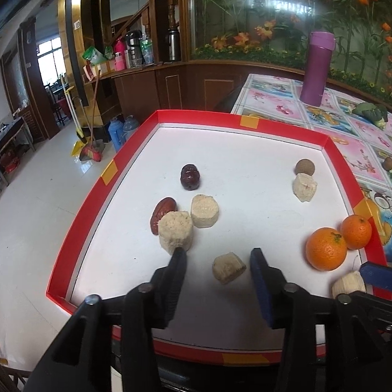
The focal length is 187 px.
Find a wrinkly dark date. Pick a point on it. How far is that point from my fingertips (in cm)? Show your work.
Where the fingertips would meet: at (217, 252), depth ≈ 13.1 cm
Wrinkly dark date: at (190, 176), depth ≈ 16.5 cm
Ahead = object depth − fingertip depth = 16.5 − 13.1 = 3.4 cm
Right of the fingertips ≈ -2.5 cm
Down from the fingertips ≈ -5.9 cm
Total distance = √(ahead² + right² + down²) = √(3.4² + (-2.5)² + (-5.9)²) = 7.3 cm
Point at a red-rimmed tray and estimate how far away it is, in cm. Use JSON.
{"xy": [340, 159], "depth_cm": 20.1}
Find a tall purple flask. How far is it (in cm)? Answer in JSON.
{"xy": [318, 68], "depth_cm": 32.3}
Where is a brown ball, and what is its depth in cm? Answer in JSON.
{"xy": [305, 166], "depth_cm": 18.9}
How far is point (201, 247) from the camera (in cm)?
13.8
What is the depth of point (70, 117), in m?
2.472
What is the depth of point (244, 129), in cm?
24.7
